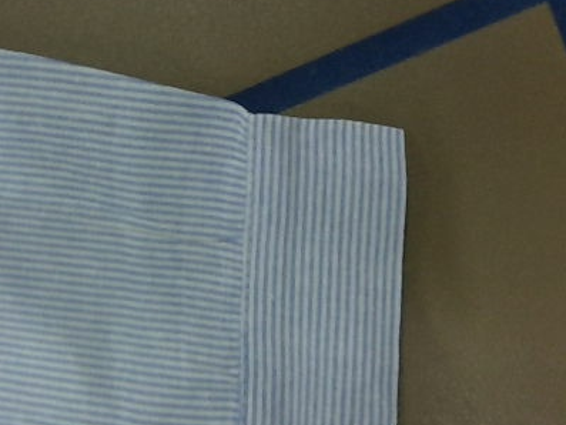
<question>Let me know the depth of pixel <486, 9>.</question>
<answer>18.3 cm.</answer>
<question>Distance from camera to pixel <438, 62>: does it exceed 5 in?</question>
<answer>Yes.</answer>
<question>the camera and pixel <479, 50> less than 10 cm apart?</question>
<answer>No.</answer>
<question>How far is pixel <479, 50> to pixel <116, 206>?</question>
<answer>11.1 cm.</answer>
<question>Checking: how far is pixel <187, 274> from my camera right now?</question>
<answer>18.5 cm.</answer>
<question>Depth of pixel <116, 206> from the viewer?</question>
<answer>18.4 cm.</answer>
